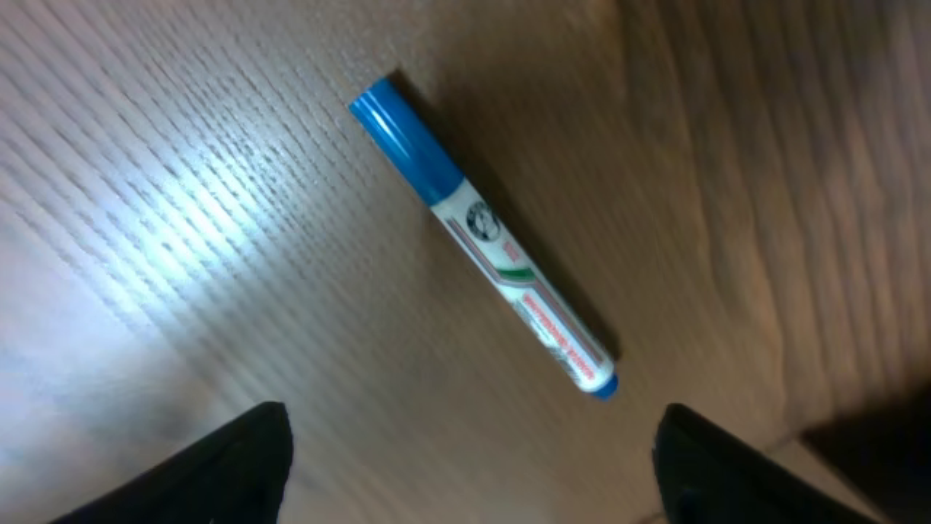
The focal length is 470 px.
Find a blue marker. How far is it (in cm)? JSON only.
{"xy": [383, 111], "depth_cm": 13.4}
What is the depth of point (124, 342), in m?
0.167
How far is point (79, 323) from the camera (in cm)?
16.2
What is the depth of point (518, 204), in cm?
16.2
